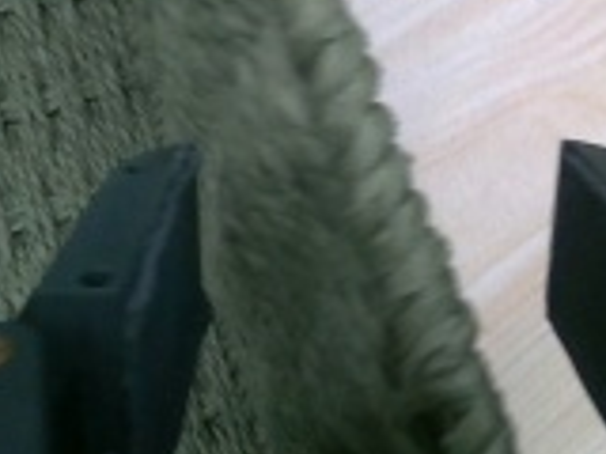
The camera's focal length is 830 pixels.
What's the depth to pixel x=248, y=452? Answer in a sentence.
Measured from the camera, pixel x=248, y=452 is 172 mm away.

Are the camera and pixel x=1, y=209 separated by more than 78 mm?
yes

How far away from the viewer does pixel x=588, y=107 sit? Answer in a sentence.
From the look of it, pixel x=588, y=107 is 212 mm from the camera.

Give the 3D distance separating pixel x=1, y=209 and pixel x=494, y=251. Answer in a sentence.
The actual distance between pixel x=1, y=209 and pixel x=494, y=251 is close to 114 mm.

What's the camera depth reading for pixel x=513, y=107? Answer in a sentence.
In camera coordinates, pixel x=513, y=107 has a depth of 209 mm.

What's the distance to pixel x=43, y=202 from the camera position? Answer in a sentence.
Pixel x=43, y=202 is at a depth of 181 mm.

